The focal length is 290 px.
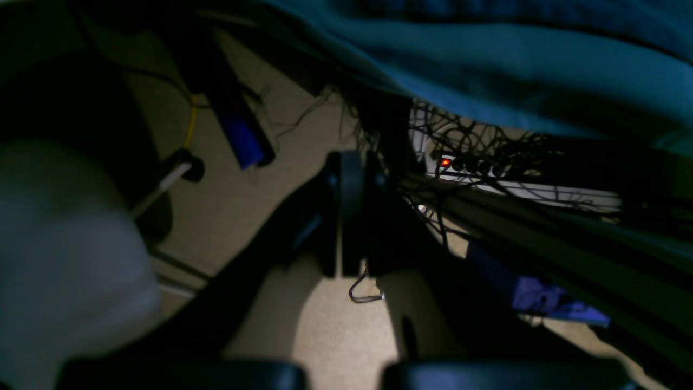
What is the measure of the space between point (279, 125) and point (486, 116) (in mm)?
839

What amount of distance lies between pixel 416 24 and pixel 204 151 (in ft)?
3.066

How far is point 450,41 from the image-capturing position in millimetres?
166

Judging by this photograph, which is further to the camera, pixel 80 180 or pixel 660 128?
pixel 80 180

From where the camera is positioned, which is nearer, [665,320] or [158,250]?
[665,320]

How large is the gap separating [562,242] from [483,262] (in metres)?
0.097

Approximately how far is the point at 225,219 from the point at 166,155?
278mm

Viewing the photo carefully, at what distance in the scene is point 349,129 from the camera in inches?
37.49

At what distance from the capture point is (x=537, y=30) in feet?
0.542

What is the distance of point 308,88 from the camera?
920 millimetres

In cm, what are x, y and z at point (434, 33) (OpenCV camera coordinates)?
(4.6, -9.3, 16.5)

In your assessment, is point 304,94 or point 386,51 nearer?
point 386,51

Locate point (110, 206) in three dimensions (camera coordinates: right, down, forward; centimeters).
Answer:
(-40.8, 1.3, 49.1)

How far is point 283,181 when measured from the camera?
962 millimetres

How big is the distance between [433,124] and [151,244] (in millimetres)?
991

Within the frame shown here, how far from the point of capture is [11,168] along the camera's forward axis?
1.395ft

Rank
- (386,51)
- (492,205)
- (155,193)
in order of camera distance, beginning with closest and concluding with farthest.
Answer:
(386,51)
(492,205)
(155,193)

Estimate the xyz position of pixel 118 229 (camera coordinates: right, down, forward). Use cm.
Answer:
(-39.4, 5.3, 49.2)

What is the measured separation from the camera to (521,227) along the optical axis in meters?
0.309

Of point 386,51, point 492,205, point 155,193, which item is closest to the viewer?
point 386,51

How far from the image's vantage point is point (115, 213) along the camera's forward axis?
496 millimetres

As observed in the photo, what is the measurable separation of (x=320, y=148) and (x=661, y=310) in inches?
34.03

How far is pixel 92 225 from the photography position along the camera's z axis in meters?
0.466
